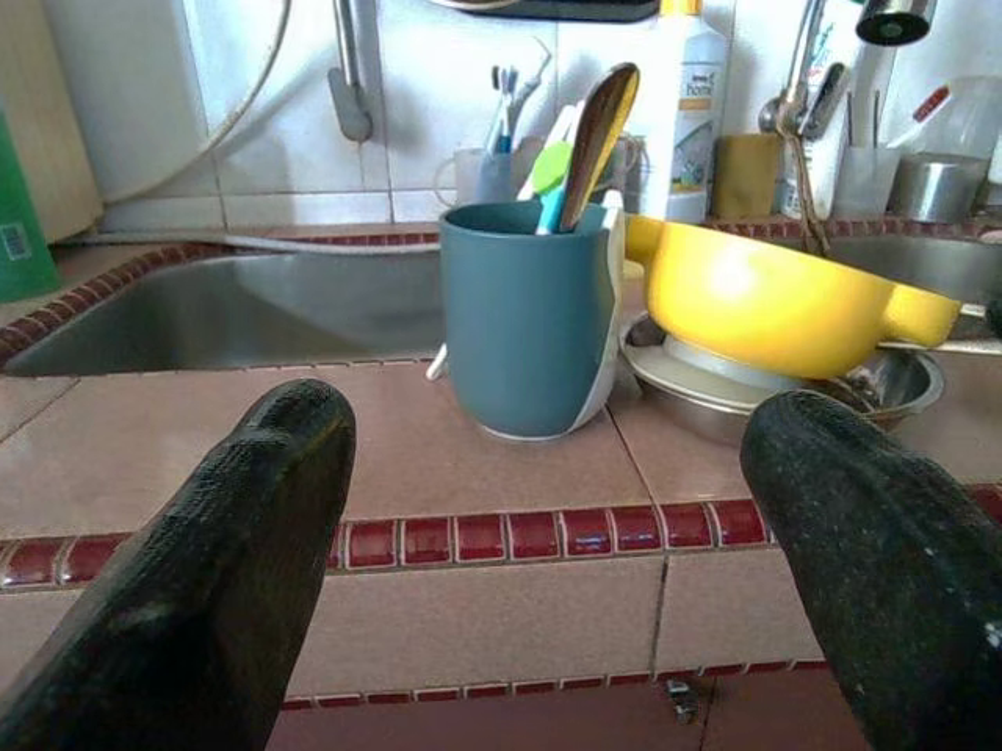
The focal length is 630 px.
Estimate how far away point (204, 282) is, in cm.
64.9
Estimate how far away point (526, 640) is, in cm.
25.1
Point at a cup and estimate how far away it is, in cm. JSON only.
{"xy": [520, 319], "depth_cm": 25.6}
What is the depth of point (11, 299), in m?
0.491
